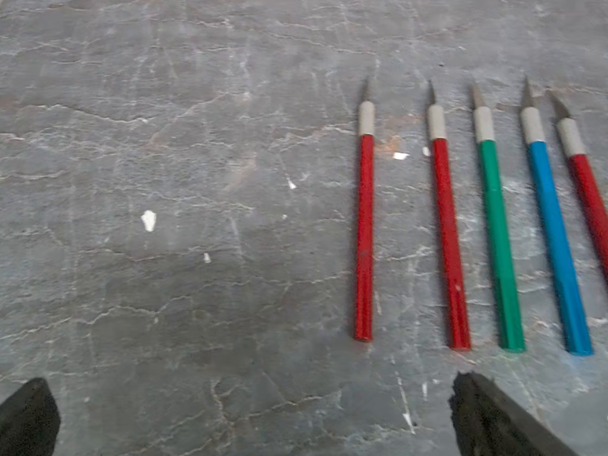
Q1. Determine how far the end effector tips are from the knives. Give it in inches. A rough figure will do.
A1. 6 in.

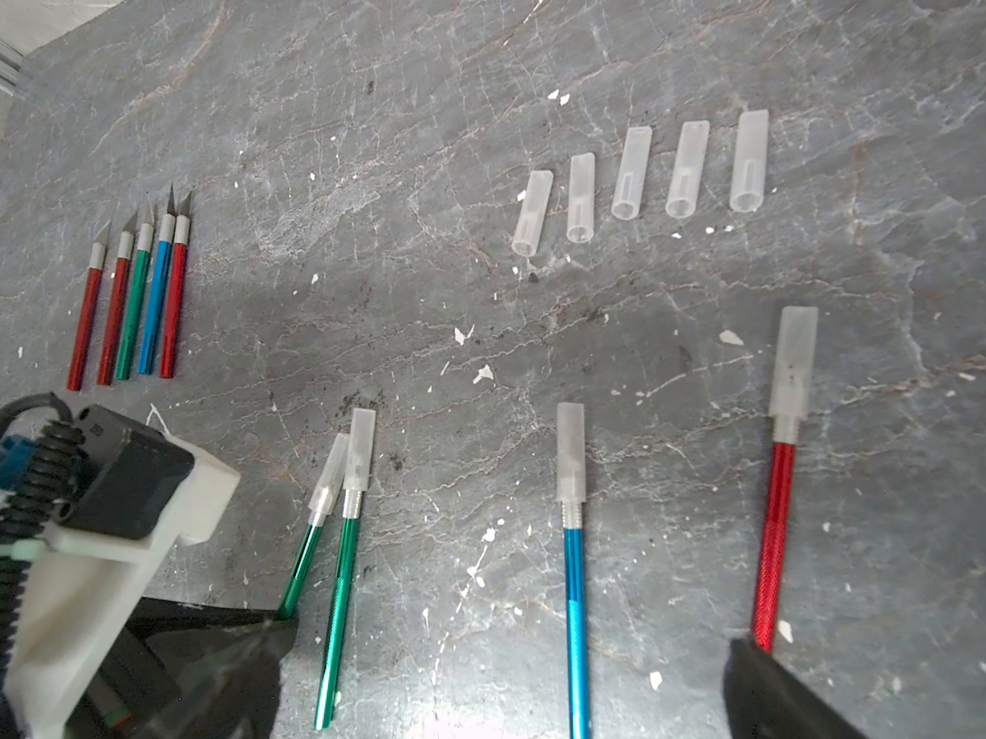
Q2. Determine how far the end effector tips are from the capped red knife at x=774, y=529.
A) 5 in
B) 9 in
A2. A)

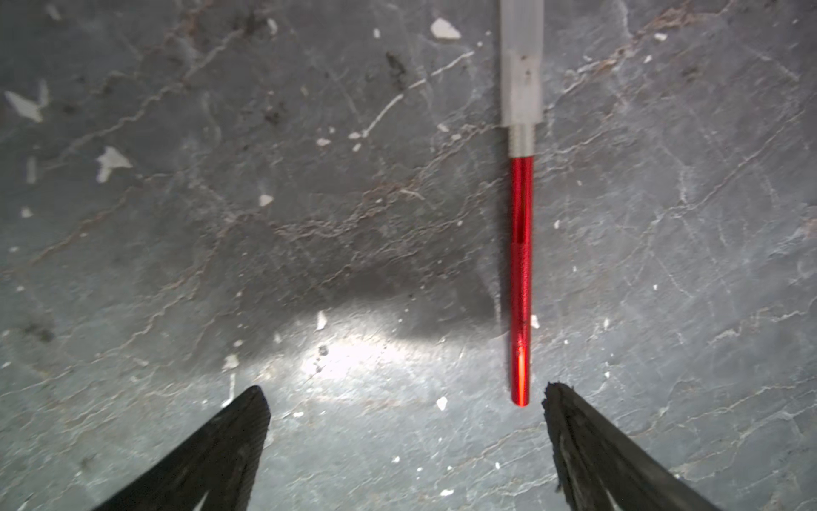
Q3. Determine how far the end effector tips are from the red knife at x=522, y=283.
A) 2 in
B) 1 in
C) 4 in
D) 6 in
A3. A)

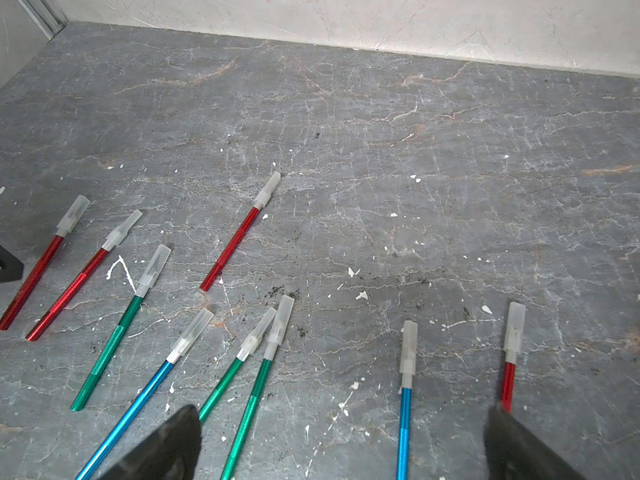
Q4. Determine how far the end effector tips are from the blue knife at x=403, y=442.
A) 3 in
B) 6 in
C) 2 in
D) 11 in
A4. B)

